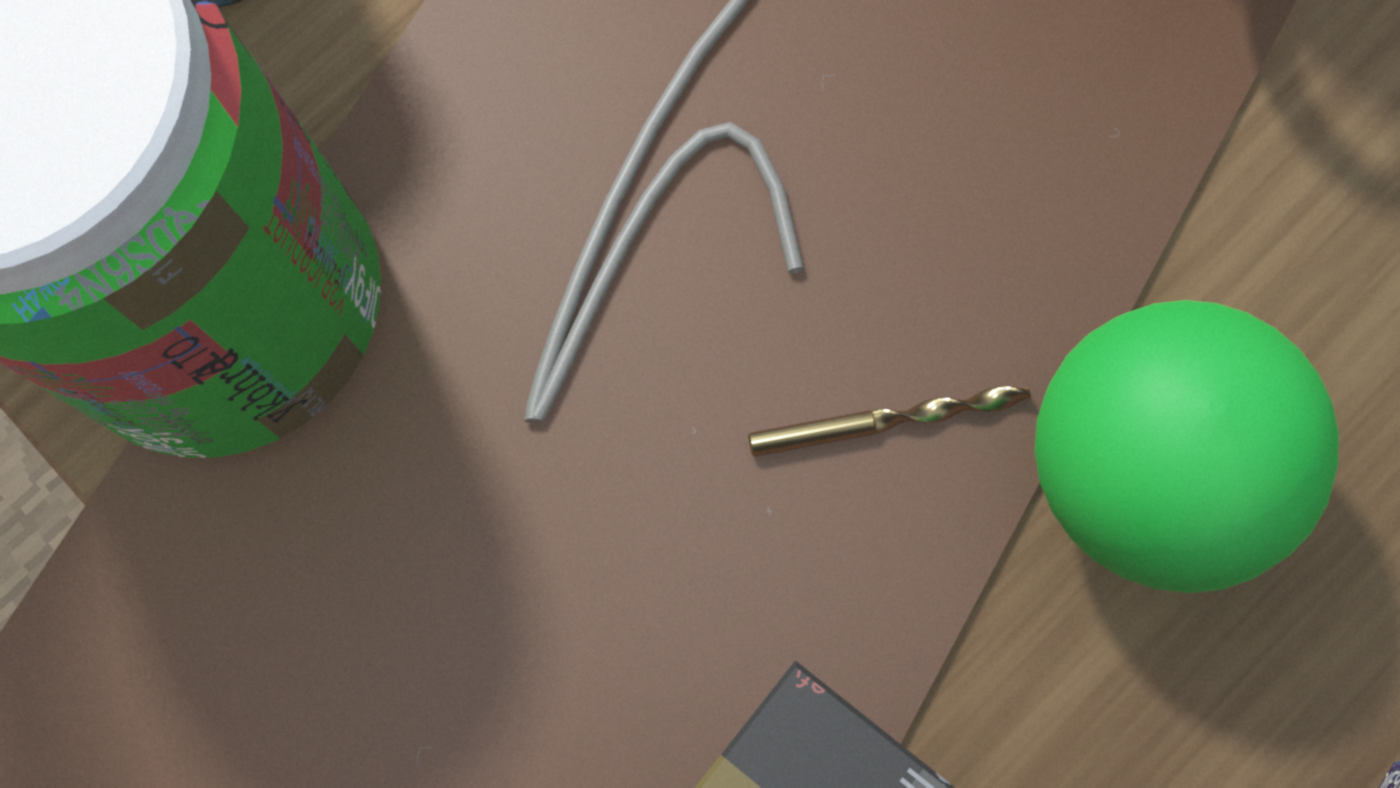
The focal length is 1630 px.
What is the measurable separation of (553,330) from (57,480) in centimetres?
105.9

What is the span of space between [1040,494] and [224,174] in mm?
212

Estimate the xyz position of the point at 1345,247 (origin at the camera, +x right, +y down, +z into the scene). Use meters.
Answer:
(0.167, -0.038, 0.422)

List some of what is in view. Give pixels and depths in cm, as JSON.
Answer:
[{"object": "ball", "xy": [1187, 446], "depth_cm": 34.2}]

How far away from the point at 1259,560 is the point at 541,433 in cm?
17.8

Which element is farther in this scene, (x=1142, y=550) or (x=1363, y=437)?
(x=1363, y=437)

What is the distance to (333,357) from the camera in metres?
0.407

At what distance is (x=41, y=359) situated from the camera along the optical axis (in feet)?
1.109

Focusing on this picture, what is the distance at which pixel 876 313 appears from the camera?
1.390 ft

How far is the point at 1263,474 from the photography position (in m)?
0.342

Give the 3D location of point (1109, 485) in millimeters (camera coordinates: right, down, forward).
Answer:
(88, 20, 351)

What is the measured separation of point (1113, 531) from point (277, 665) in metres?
0.207

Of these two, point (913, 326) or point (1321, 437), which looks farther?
point (913, 326)

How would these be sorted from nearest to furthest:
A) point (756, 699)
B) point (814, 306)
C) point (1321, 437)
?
1. point (1321, 437)
2. point (756, 699)
3. point (814, 306)

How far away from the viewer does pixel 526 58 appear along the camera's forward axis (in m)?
0.451

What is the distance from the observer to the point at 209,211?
12.66 inches

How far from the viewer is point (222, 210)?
1.069 feet

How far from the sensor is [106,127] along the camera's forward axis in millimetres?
303
